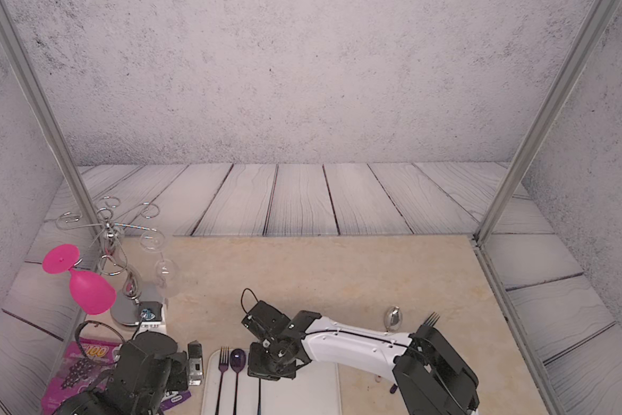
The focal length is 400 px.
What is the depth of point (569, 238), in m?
0.92
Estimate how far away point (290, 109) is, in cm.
96.9
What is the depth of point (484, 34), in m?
0.84
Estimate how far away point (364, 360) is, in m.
0.58
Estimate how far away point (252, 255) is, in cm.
120.0
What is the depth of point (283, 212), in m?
1.20
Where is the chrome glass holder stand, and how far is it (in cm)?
(115, 237), 83.7 cm
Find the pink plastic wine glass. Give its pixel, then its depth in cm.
(92, 292), 87.8 cm
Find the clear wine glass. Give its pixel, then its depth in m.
(169, 279), 0.957 m
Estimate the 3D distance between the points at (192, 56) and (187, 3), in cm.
10.2
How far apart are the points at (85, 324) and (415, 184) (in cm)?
95.0
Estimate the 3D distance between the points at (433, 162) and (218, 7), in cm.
64.9
